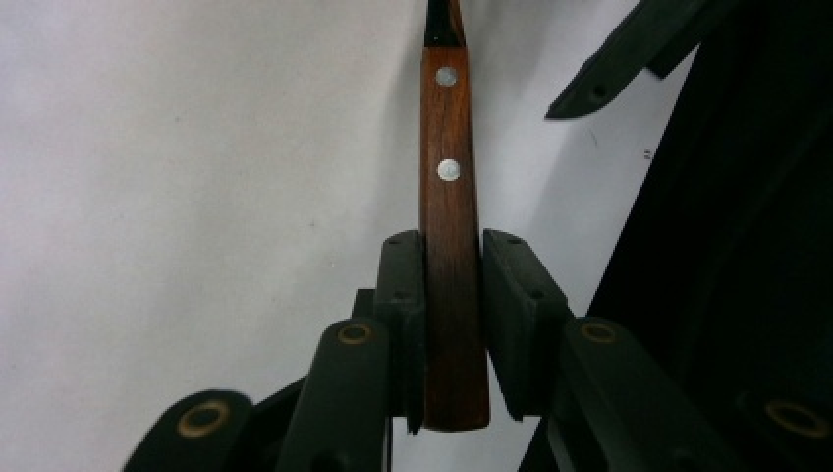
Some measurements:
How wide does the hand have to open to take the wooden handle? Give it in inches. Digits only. 0.4
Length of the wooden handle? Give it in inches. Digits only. 3.3
